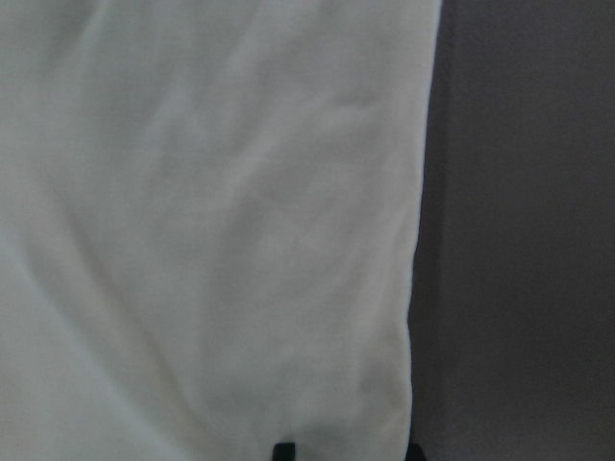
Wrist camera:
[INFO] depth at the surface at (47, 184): 0.137 m.
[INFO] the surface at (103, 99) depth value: 0.133 m.
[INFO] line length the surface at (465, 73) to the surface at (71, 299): 0.142 m.
